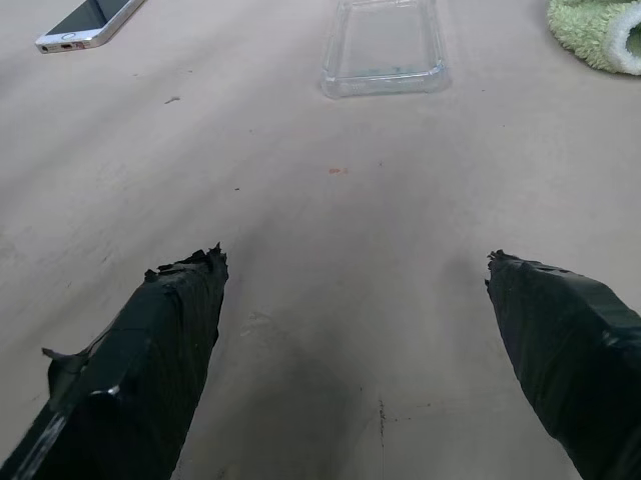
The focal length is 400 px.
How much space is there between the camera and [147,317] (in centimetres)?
6.6

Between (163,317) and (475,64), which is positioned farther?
(475,64)

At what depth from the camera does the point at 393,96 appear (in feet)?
0.620

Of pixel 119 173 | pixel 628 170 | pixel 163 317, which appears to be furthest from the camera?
pixel 119 173

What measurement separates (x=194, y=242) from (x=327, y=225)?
51mm

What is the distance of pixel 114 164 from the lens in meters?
0.190

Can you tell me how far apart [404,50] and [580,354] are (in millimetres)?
195

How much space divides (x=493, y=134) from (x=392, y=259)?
0.249 feet

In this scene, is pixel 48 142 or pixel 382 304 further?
pixel 48 142

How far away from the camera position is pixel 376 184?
15.5cm

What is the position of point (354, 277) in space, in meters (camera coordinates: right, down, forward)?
(0.012, 0.012, 0.128)

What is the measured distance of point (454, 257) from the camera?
12.7cm

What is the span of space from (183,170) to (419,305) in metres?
0.121

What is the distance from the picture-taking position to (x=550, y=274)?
77 millimetres

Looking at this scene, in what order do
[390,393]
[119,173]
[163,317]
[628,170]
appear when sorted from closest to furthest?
1. [163,317]
2. [390,393]
3. [628,170]
4. [119,173]

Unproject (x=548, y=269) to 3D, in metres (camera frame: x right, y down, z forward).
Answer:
(0.048, 0.006, 0.080)

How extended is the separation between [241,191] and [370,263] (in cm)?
6.5

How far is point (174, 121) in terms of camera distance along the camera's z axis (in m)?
0.205

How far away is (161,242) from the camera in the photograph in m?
0.152

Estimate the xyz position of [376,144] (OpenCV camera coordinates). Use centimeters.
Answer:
(2.6, -4.1, 16.8)

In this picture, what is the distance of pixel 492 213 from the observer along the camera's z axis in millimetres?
137

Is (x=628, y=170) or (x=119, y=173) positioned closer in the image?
(x=628, y=170)

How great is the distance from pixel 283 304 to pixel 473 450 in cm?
6.5
